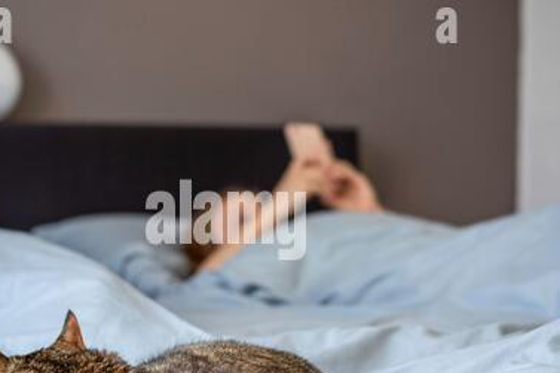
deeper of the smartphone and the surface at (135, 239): the smartphone
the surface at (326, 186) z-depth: 9.6 feet
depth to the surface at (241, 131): 9.4 feet
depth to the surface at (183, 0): 6.6 feet
